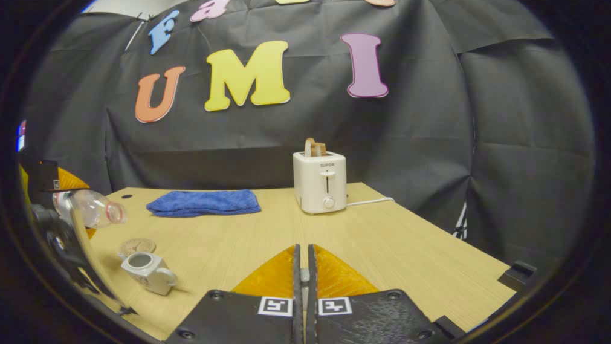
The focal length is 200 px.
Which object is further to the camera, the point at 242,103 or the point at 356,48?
the point at 242,103

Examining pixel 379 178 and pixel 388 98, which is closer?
pixel 388 98

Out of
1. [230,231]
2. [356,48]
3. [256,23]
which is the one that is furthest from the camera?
[256,23]

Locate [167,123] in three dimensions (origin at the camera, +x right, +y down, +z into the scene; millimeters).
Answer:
(-613, -233, 669)

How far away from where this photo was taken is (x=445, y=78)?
503 mm

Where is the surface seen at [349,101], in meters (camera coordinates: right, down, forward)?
(0.156, -0.278, 0.628)

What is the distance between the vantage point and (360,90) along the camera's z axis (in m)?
0.598

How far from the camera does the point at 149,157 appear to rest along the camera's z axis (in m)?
0.683

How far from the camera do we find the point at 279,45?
61.4 centimetres

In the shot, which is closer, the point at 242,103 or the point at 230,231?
the point at 230,231

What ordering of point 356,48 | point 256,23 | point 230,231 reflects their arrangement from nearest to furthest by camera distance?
point 230,231, point 356,48, point 256,23

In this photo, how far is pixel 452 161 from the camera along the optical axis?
1.858 feet

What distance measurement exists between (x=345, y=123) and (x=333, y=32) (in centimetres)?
44.3

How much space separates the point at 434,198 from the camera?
609 millimetres

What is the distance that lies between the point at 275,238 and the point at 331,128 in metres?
0.466

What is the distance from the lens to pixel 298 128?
2.227 feet

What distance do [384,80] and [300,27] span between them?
441 mm

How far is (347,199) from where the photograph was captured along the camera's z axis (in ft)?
1.952

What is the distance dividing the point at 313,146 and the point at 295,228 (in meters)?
0.275

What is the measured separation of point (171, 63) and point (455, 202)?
1459 millimetres

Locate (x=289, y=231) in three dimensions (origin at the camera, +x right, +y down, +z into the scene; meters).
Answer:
(-0.035, 0.155, 0.421)

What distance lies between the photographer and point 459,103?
511 mm

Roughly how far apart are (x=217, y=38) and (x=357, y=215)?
982 millimetres
